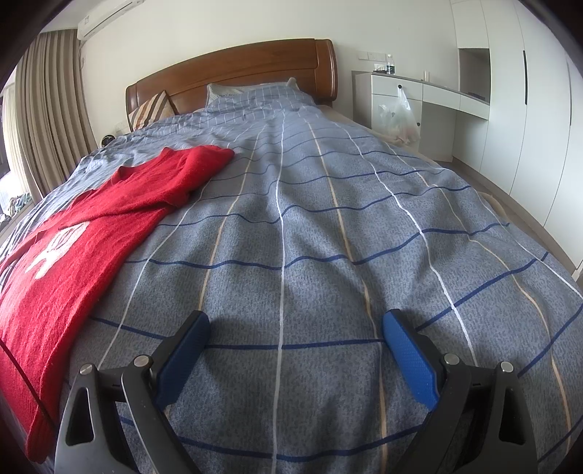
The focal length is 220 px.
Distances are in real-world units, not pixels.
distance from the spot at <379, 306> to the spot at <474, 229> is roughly 0.102 metres
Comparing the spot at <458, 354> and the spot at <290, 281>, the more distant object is the spot at <290, 281>.
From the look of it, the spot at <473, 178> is 1.494 metres from the camera.
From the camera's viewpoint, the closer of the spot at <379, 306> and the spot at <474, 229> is the spot at <379, 306>.
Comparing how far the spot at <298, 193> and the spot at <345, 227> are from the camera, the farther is the spot at <298, 193>.
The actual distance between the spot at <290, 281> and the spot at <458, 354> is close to 0.087 metres.
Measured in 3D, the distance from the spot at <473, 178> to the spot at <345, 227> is 2.207 metres.
